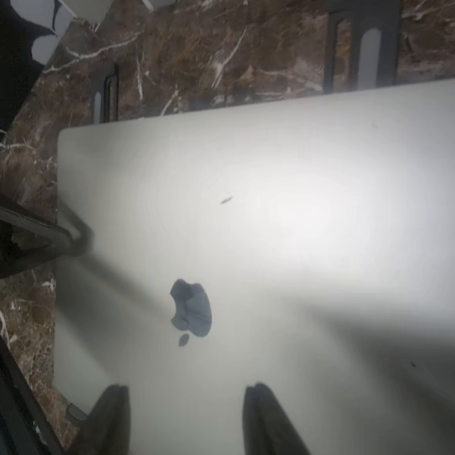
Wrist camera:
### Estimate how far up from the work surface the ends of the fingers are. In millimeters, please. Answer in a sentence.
The tool tip's height over the work surface is 134 millimetres.

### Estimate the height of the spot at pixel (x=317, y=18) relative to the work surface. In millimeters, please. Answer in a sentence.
Relative to the work surface, the height of the spot at pixel (x=317, y=18) is 0 millimetres.

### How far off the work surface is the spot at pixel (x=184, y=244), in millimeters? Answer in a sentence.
Relative to the work surface, the height of the spot at pixel (x=184, y=244) is 79 millimetres.

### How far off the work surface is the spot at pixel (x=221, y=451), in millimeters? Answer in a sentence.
The spot at pixel (x=221, y=451) is 40 millimetres above the work surface.

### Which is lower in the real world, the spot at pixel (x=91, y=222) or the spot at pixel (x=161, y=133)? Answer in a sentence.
Of the spot at pixel (x=91, y=222) and the spot at pixel (x=161, y=133), the spot at pixel (x=91, y=222) is lower.

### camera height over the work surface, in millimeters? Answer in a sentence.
The camera is 223 millimetres above the work surface.

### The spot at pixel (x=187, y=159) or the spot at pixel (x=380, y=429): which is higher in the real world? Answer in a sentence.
The one that's higher is the spot at pixel (x=187, y=159).

